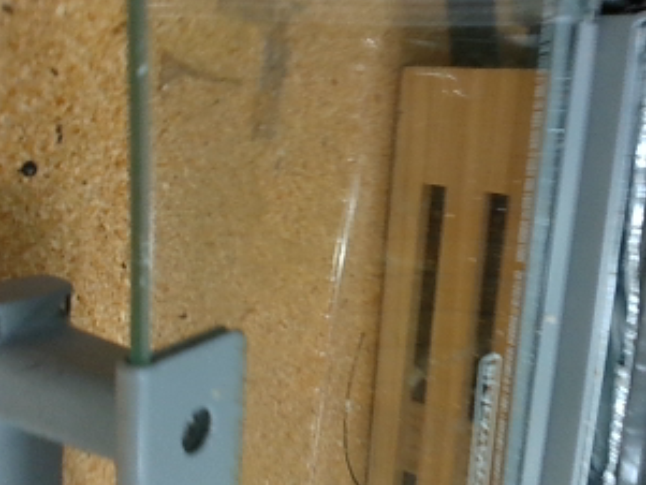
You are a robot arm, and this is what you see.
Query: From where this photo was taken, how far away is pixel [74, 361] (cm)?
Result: 11 cm
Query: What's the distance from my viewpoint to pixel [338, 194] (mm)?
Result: 234 mm
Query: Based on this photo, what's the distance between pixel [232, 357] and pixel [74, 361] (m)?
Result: 0.03 m
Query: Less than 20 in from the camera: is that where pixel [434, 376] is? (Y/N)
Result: Y
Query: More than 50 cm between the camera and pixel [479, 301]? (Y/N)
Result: N
